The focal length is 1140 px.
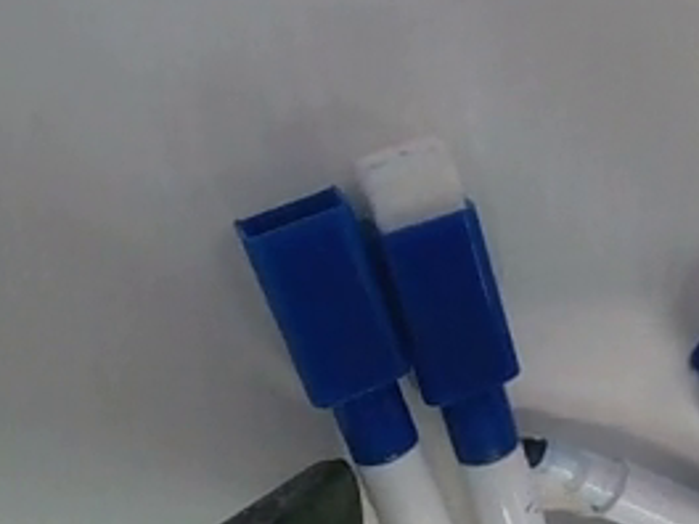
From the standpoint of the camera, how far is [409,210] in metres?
0.139

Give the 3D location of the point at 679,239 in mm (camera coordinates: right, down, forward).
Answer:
(45, -3, 154)

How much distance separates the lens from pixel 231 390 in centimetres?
14.8

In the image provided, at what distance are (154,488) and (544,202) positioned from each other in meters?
0.060

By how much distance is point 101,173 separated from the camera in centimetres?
14.1

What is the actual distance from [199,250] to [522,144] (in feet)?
0.137

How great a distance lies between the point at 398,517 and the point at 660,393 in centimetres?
4.1

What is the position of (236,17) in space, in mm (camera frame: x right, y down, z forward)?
(-12, -28, 139)

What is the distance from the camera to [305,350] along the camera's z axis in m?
0.138

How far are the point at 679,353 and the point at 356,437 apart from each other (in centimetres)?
4.8

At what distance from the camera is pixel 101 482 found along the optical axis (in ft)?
0.487

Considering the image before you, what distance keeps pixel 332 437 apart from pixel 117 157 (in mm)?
43

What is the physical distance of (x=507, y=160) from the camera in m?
0.148

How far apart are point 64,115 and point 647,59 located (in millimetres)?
70

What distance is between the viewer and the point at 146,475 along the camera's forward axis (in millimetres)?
149

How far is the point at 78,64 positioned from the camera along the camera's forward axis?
5.43 inches

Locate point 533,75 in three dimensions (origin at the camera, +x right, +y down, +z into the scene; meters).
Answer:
(0.023, -0.024, 0.146)

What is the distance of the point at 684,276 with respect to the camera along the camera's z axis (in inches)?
6.12
